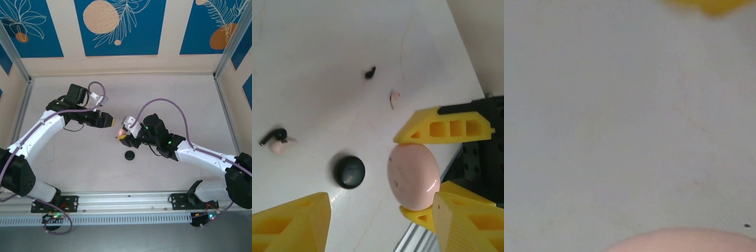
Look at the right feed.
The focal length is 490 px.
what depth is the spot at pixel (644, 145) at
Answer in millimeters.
Roughly 323 millimeters from the viewpoint.
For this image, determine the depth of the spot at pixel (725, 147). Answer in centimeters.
Looks like 32.0 centimeters.
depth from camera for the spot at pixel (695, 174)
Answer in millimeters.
Roughly 308 millimeters from the viewpoint.
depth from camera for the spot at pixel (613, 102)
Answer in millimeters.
Approximately 347 millimeters.
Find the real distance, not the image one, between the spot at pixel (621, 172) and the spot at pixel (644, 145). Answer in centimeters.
Straight line: 2.5 centimeters.
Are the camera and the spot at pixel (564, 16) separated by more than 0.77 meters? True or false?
False.
